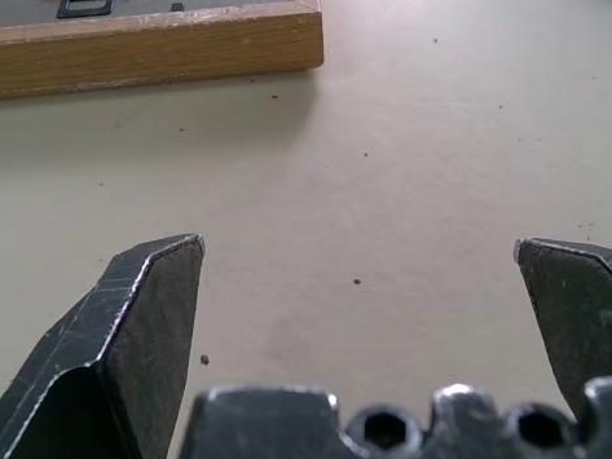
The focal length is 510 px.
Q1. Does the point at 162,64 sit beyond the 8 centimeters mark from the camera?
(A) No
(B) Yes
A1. (B) Yes

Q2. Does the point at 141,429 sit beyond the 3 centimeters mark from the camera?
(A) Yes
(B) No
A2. (A) Yes

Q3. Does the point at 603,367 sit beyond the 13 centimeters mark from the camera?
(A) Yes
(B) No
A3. (B) No

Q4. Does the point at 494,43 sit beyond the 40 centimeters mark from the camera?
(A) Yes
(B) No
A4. (B) No

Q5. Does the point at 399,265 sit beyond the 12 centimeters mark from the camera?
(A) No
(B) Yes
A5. (B) Yes

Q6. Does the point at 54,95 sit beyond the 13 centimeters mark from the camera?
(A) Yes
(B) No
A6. (A) Yes

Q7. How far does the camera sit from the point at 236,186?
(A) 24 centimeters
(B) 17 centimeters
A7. (B) 17 centimeters

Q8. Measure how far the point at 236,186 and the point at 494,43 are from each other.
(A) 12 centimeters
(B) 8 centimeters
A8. (A) 12 centimeters

